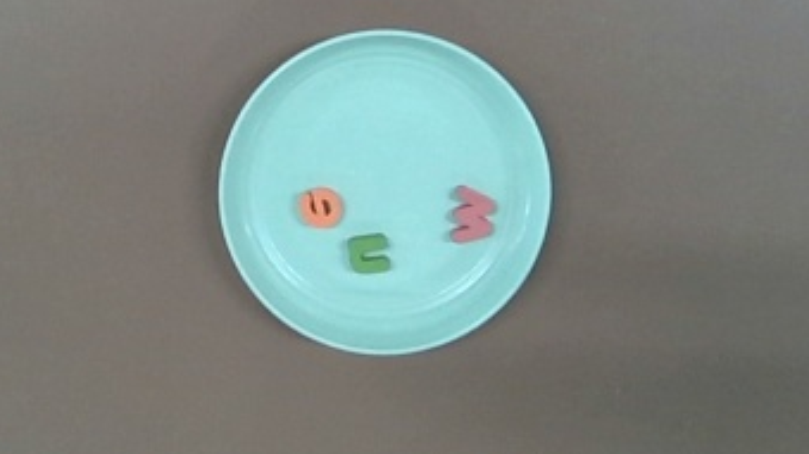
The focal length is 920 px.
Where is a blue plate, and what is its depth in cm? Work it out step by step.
Pixel: (386, 122)
Endpoints: (220, 192), (550, 192)
Size in the image = 550 − 220 = 330 px
Actual size ≈ 19.8 cm
Distance = focal length × actual size / size in the image = 920 × 19.8 / 330 = 55.2 cm
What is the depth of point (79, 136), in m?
0.585
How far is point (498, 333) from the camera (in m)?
0.586
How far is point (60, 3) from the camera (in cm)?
57.2
